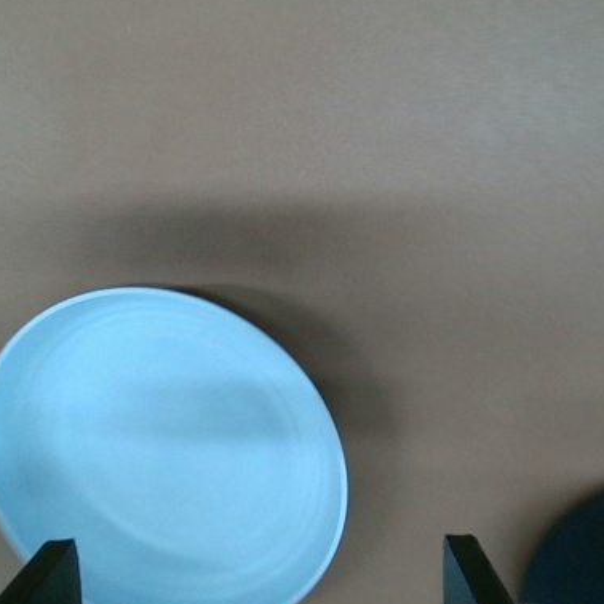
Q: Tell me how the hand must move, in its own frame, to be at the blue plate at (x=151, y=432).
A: left by 7.1cm, down by 2.0cm, forward by 17.5cm
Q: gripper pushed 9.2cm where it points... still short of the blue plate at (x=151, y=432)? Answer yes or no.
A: yes
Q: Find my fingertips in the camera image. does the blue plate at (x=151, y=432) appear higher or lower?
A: higher
